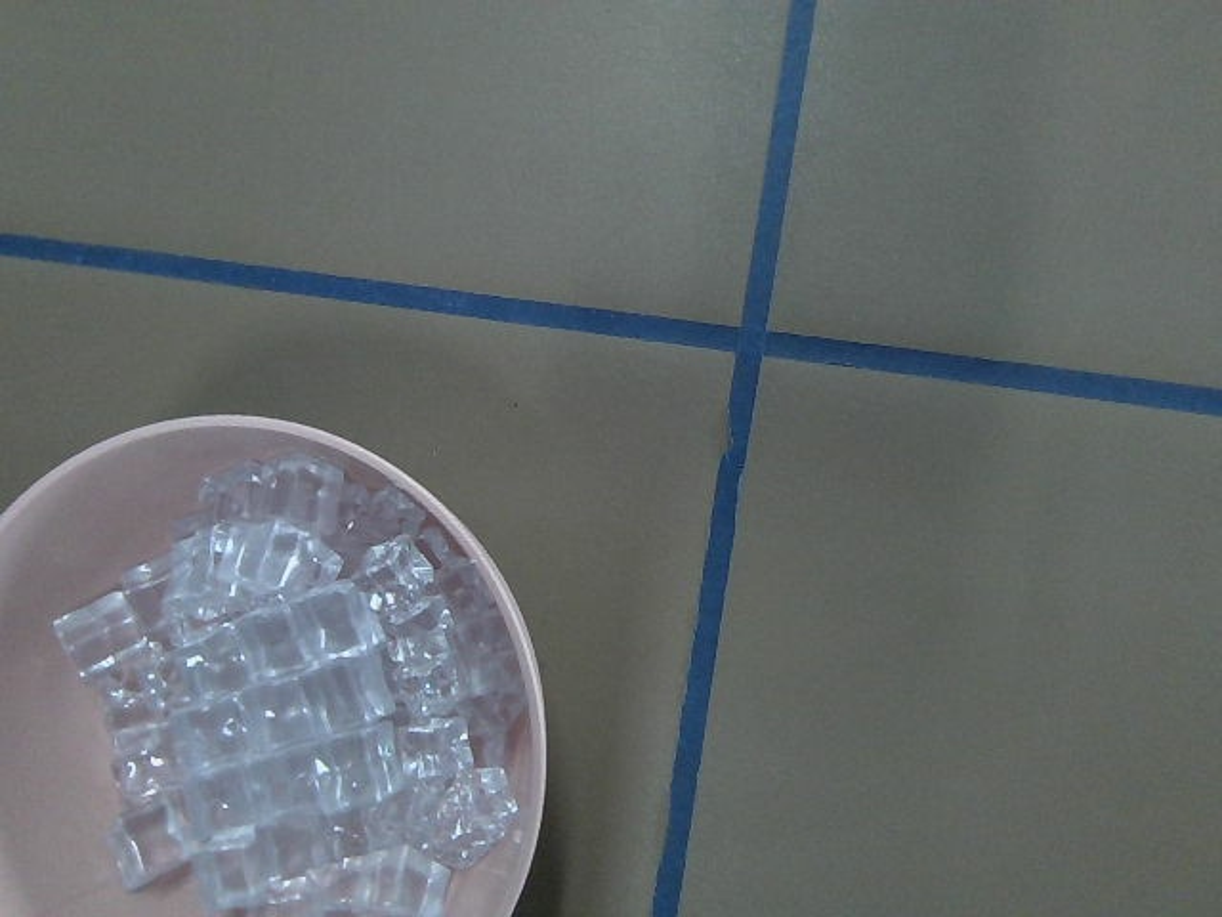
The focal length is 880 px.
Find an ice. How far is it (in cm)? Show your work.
Pixel: (146, 845)
Edges: (134, 808), (159, 876)
Apparent size = √((159 - 134)² + (876 - 808)²) = 72 px
Actual size ≈ 2.6 cm
Depth = focal length · actual size / apparent size = 880 · 2.6 / 72 = 31.8 cm
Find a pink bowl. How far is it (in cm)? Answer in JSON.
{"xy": [100, 514], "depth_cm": 30.1}
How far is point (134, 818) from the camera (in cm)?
32.2
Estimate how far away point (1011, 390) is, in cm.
33.7
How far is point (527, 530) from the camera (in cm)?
35.5
